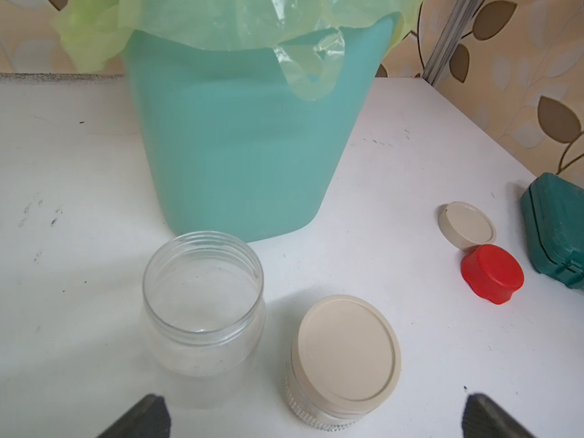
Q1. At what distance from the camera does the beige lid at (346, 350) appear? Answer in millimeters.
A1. 217 mm, roughly.

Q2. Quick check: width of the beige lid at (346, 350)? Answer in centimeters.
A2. Something like 8.0 cm.

